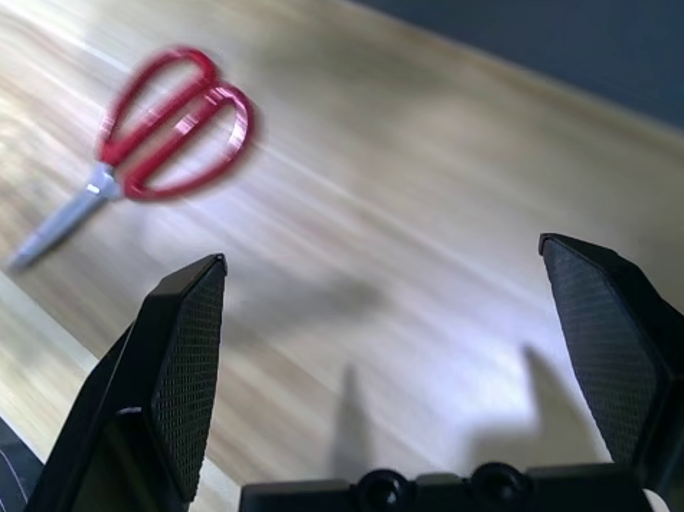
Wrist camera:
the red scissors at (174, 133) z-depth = 12 inches
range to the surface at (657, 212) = 9 inches
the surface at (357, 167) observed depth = 11 inches
